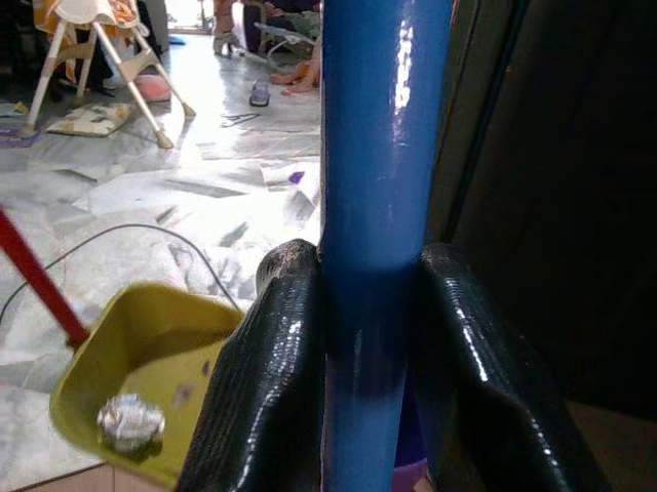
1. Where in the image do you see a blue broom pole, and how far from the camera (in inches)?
(x=375, y=154), 3 in
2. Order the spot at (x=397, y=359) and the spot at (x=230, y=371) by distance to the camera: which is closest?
spot at (x=230, y=371)
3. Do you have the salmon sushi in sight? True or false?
false
